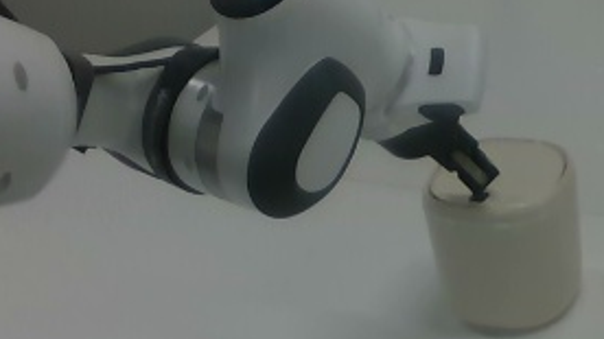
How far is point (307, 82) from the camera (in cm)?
86.3
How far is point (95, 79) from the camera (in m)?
0.866
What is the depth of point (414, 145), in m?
1.013
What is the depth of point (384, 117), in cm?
95.7
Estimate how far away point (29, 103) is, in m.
0.678
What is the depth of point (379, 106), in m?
0.945
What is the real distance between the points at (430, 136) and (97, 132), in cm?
25.3
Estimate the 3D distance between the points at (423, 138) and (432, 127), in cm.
1.1
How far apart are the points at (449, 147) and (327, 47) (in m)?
0.187
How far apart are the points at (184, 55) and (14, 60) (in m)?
0.248
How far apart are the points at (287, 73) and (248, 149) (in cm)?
5.6
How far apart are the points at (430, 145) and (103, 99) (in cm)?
25.5
